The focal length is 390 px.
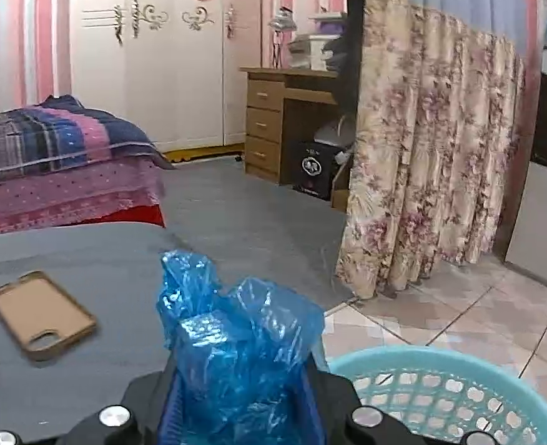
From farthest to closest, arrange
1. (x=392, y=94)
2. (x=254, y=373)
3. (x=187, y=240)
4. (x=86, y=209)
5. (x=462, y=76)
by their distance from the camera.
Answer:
1. (x=187, y=240)
2. (x=86, y=209)
3. (x=462, y=76)
4. (x=392, y=94)
5. (x=254, y=373)

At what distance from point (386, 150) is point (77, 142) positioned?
98.9cm

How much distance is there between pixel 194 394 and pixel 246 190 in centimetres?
224.0

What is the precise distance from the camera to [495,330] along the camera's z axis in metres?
1.137

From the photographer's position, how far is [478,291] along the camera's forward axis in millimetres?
1367

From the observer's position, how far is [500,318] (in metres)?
1.197

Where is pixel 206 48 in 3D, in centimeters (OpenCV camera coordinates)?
(-49.2, -136.3, 275.8)

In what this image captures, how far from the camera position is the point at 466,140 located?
1237mm

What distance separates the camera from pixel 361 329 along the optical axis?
3.733 ft

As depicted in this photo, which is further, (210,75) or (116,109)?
(210,75)

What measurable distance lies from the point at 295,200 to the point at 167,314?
208.3cm

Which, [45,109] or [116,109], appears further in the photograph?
[116,109]

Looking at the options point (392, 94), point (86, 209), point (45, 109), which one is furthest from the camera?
point (45, 109)

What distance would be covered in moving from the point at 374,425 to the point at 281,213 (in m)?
1.926

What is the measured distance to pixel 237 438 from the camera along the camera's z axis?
0.093 m

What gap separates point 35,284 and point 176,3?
2745 millimetres

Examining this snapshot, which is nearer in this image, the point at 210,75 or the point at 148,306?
the point at 148,306

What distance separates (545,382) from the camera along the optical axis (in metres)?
0.880

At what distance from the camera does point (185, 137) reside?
2895mm

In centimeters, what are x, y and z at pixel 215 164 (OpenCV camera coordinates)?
(-43.4, -44.6, 288.4)

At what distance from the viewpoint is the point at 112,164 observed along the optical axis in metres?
1.234

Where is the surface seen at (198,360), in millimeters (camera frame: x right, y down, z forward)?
(-19, 36, 94)

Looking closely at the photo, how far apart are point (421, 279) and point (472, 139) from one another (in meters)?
0.571
